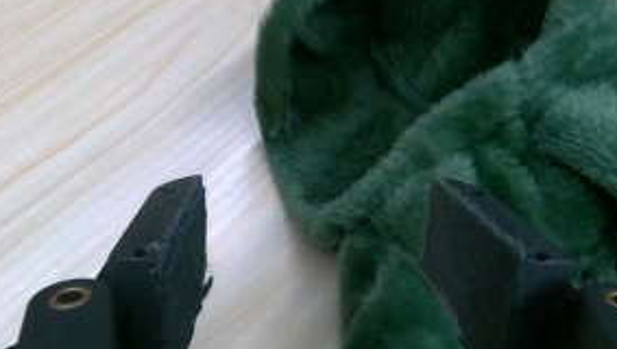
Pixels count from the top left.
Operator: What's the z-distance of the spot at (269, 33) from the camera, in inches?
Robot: Roughly 7.1 inches.
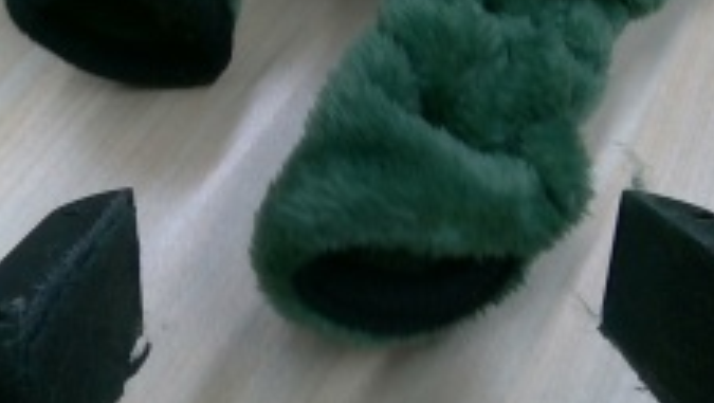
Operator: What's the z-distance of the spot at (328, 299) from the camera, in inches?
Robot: Roughly 4.6 inches.
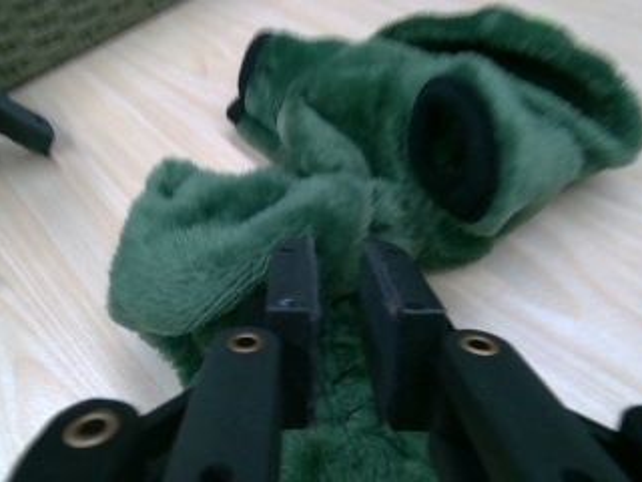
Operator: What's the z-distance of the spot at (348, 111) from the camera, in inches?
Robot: Roughly 7.2 inches.
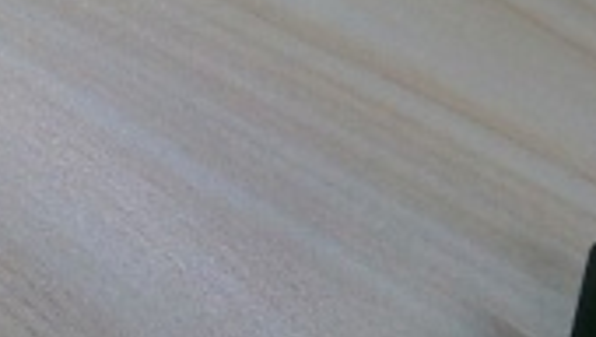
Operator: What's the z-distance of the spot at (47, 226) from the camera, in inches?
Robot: Roughly 4.1 inches.
